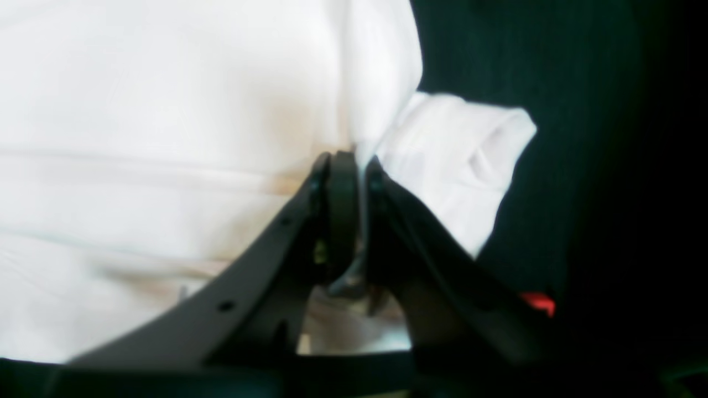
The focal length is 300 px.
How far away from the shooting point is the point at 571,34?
0.137m

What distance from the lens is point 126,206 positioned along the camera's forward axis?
131 mm

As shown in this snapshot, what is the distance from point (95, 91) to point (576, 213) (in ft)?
0.772

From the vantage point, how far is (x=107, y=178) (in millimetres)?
130

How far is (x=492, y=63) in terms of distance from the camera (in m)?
0.138

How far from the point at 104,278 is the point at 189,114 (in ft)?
0.269

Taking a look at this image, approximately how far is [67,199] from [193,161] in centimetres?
5.6

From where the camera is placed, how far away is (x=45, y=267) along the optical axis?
13.0 cm

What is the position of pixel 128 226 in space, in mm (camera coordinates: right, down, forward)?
(-99, 12, 131)

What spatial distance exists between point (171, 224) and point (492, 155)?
146 mm

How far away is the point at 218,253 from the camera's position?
0.133 meters

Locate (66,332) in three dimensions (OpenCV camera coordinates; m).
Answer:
(-0.129, 0.060, 0.133)

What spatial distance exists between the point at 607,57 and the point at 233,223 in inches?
7.45

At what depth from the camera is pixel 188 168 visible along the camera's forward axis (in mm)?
131

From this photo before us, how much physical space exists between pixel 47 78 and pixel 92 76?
0.018 meters

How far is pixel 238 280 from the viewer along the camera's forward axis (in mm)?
63

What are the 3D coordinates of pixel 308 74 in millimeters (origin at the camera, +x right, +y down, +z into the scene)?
(-19, -52, 127)

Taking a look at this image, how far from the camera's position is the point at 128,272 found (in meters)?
0.133
